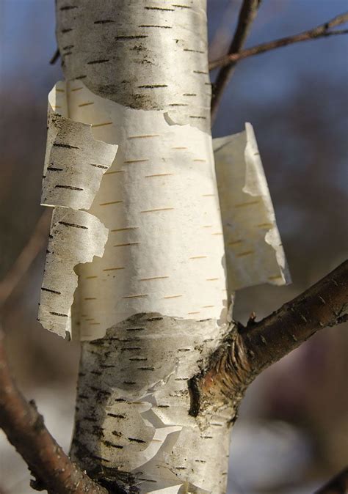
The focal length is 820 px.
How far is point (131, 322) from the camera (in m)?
0.44
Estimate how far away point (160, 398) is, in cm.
43.0
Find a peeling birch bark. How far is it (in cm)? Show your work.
Pixel: (68, 198)
Endpoints: (62, 335), (64, 84)
Apparent size = sqrt((64 - 62)^2 + (335 - 84)^2) = 251 px
True size ≈ 13.4 cm
Distance from the camera = focal length * true size / apparent size = 820 * 13.4 / 251 = 43.8 cm
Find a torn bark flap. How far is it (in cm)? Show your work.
Pixel: (247, 214)
Endpoints: (233, 135), (260, 283)
Apparent size = sqrt((260 - 233)^2 + (283 - 135)^2) = 150 px
True size ≈ 9.2 cm
Distance from the camera = focal length * true size / apparent size = 820 * 9.2 / 150 = 50.3 cm
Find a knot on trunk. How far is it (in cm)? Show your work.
Pixel: (222, 377)
Endpoints: (197, 415), (242, 338)
Apparent size = sqrt((242 - 197)^2 + (415 - 338)^2) = 89 px
True size ≈ 4.8 cm
Distance from the camera = focal length * true size / apparent size = 820 * 4.8 / 89 = 44.2 cm
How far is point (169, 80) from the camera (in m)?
0.45
